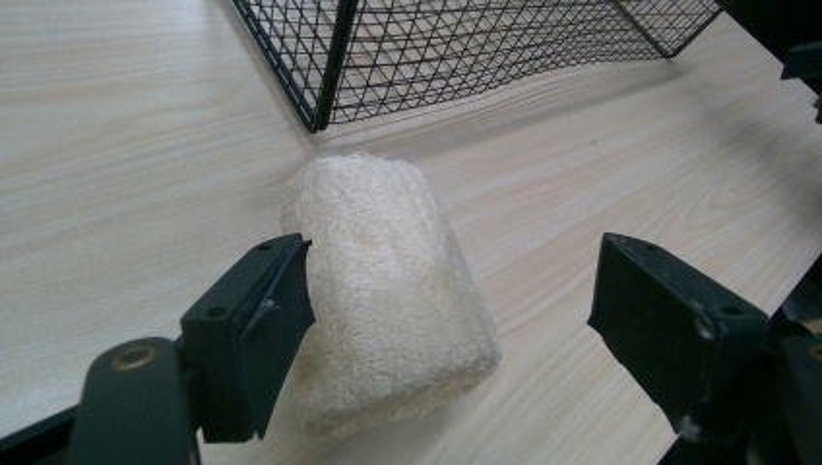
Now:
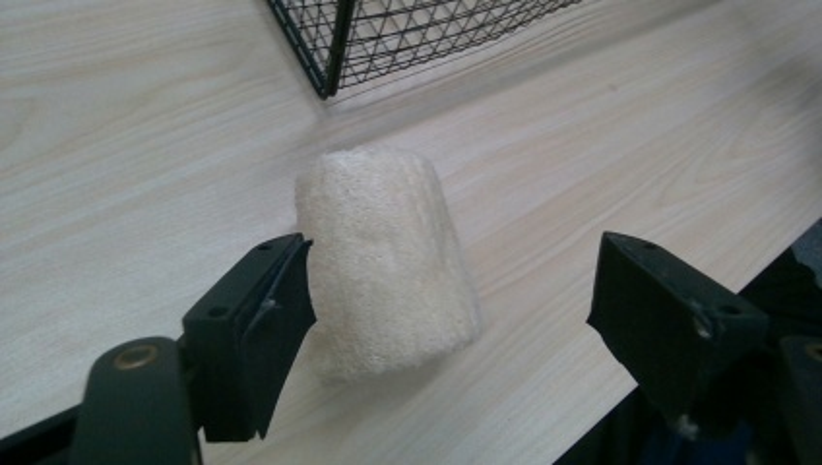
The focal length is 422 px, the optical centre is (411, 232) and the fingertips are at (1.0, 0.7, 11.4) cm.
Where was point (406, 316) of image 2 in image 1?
[415, 326]
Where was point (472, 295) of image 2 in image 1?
[486, 312]
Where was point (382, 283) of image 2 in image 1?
[385, 290]
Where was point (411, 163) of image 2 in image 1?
[412, 173]
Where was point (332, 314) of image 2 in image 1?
[324, 330]
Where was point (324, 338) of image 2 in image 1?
[313, 362]
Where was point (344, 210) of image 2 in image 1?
[339, 212]
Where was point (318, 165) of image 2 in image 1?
[311, 169]
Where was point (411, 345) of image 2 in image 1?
[423, 360]
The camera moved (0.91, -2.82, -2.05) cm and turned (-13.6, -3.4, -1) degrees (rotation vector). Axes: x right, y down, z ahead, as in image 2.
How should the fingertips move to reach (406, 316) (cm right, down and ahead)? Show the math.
Same point in image 1: (415, 326)
Lens distortion: small
Corrected for the turn = (415, 326) rotated by (13.6, 3.4, 1) degrees = (439, 225)
Shift in y = 225 - 316 = -91 px
Pixels from centre = 225 - 232 = -7 px
Depth = (focal length * move down - pixels from centre * move ahead) / shift = (422 * (-2.82) - (-7) * (-2.05)) / (-91) = (-1190.04 - 14.35) / (-91) = -1204.39 / (-91) = 13.2 cm
Right of the camera = (x - centre x) * depth / focal length = (406 - 411) * 13.2 / 422 = -0.2 cm
Down from the camera = (y - centre y) * depth / focal length = (316 - 232) * 13.2 / 422 = 2.6 cm
Offset = (right, down, depth) - fingertips = (-0.2, 2.6, 13.2) - (1.0, 0.7, 11.4) = (-1.2, 1.9, 1.8) cm
Between the fingers? no
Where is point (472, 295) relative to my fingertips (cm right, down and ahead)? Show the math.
Same point in image 1: (486, 312)
Lens distortion: small
Corrected for the turn = (486, 312) rotated by (13.6, 3.4, 1) degrees = (510, 213)
Shift in y = 213 - 295 = -82 px
Pixels from centre = 213 - 232 = -19 px
Depth = (focal length * move down - pixels from centre * move ahead) / shift = (422 * (-2.82) - (-19) * (-2.05)) / (-82) = (-1190.04 - 38.95) / (-82) = -1228.99 / (-82) = 15.0 cm
Right of the camera = (x - centre x) * depth / focal length = (472 - 411) * 15.0 / 422 = 2.2 cm
Down from the camera = (y - centre y) * depth / focal length = (295 - 232) * 15.0 / 422 = 2.2 cm
Offset = (right, down, depth) - fingertips = (2.2, 2.2, 15.0) - (1.0, 0.7, 11.4) = (1.2, 1.5, 3.6) cm
Between the fingers? no
